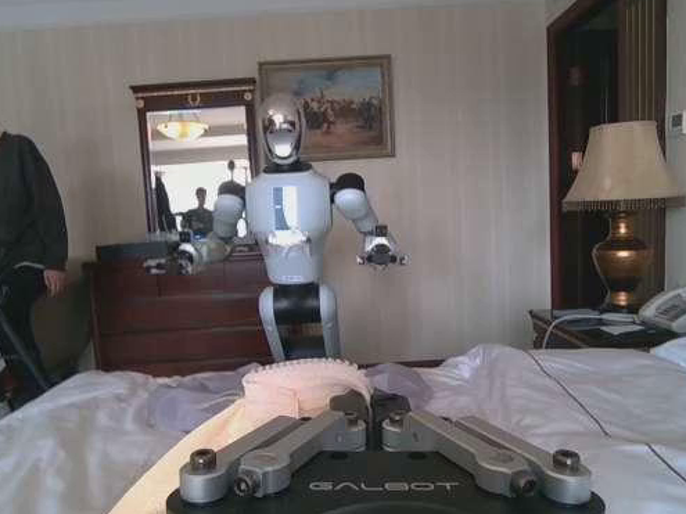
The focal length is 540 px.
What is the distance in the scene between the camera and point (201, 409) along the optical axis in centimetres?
107.8

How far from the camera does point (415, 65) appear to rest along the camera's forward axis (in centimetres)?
337.6

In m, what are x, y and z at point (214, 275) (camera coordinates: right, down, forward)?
(-0.706, 0.099, 2.969)

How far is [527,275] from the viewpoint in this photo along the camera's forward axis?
11.367ft

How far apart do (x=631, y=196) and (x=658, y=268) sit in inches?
18.66

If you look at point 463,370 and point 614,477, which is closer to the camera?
point 614,477

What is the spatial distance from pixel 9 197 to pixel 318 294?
1448mm

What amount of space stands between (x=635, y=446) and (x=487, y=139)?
2870 millimetres

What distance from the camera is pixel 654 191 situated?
1966mm

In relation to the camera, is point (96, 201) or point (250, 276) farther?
point (96, 201)

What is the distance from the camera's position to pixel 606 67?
10.592 feet

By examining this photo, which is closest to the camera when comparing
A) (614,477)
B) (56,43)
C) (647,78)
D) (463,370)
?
(614,477)

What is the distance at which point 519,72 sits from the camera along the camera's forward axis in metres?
3.385

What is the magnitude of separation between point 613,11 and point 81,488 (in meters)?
3.234

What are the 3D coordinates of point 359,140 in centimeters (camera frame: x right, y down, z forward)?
(10.2, -71.9, 338.8)

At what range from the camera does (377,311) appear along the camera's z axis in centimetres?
347.5

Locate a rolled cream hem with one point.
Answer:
[297,384]

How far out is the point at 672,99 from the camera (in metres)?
2.167
